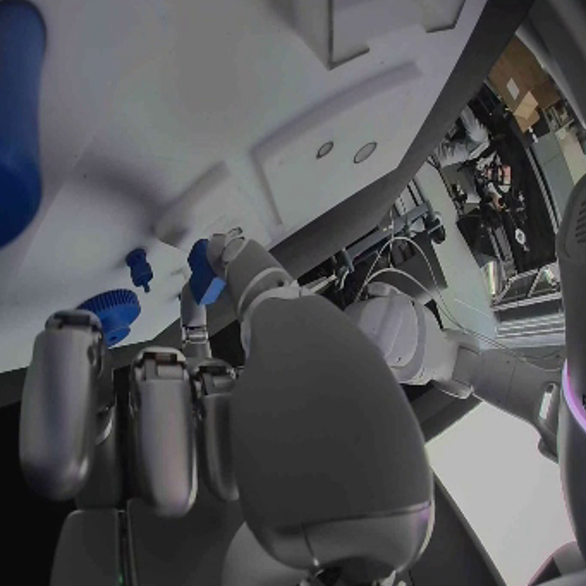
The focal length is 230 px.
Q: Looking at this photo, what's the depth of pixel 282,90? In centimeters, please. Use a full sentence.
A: Along the camera's viewing axis, pixel 282,90 is 9.3cm out.
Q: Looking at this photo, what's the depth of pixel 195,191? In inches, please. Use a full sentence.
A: Pixel 195,191 has a depth from the camera of 4.4in.
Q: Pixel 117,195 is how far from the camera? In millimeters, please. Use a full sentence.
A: The distance from the camera to pixel 117,195 is 78mm.
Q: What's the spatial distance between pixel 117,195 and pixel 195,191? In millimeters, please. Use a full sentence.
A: As the crow flies, pixel 117,195 to pixel 195,191 is 41mm.
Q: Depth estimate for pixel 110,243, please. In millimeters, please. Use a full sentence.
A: The distance between the lens and pixel 110,243 is 97mm.
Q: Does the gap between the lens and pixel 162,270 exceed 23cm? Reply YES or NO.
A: NO
